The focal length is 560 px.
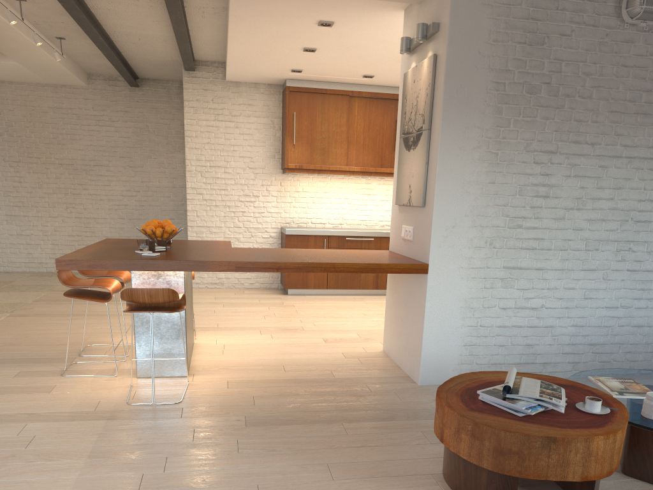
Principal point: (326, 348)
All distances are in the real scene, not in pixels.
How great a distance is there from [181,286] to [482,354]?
2308 millimetres

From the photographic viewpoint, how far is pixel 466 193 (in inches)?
153

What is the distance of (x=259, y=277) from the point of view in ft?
27.1

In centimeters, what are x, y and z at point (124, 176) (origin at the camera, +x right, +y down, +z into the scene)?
(-326, -278, 898)

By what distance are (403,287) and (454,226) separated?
75 cm

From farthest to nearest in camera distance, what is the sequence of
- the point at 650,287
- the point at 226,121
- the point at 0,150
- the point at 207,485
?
the point at 0,150, the point at 226,121, the point at 650,287, the point at 207,485

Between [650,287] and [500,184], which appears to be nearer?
[500,184]

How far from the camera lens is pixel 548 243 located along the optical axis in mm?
4104

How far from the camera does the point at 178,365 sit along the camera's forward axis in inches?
165

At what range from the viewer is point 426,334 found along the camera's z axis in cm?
412

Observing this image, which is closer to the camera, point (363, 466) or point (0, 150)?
point (363, 466)

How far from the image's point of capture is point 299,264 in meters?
3.82

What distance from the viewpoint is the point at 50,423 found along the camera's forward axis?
10.9 ft

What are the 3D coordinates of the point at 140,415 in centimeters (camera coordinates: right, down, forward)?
(-116, 41, 348)

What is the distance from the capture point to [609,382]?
10.1 feet

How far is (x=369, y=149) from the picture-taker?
25.2 feet

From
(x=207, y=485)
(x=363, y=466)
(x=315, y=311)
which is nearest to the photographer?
(x=207, y=485)

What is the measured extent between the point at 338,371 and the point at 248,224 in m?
4.21

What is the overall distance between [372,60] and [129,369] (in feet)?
14.0

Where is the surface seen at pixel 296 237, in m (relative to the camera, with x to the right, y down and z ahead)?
(-0.41, -1.52, 7.60)

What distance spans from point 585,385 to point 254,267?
85.2 inches

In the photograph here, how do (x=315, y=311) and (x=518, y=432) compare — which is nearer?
(x=518, y=432)

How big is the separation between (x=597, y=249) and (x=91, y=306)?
542 cm
